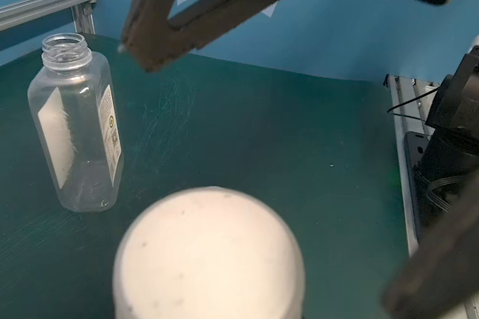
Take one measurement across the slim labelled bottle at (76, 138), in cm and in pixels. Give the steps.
True span ≈ 16.0 cm
Edge pixels: (61, 34), (88, 211)
Apparent span = √((88 - 61)² + (211 - 34)²) = 179 px
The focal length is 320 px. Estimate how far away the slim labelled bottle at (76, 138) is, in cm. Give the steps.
Depth = focal length × true span / apparent span = 320 × 16.0 / 179 = 28.6 cm
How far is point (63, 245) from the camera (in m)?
0.30
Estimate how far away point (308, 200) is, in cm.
35.6
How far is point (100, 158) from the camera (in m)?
0.30
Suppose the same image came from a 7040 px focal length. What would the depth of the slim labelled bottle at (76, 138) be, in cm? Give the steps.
Depth = focal length × true span / apparent span = 7040 × 16.0 / 179 = 629.3 cm
